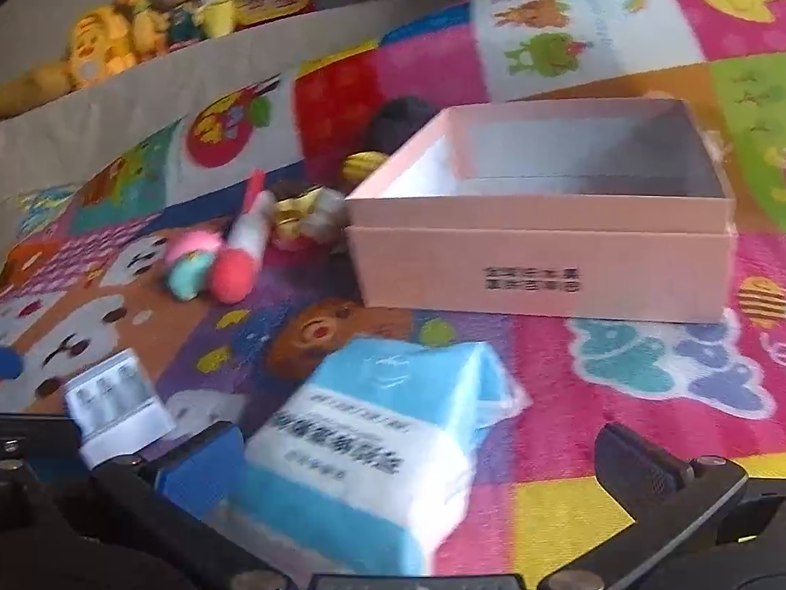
Estimate the blue-and-white packet's real width, not how big it looks in the image. (Unit: cm) Round it. Say it as you would aloud.
Seven centimetres.
Quick one: depth of the blue-and-white packet (cm)? Round it. Say it as you would aloud.
Sixteen centimetres.
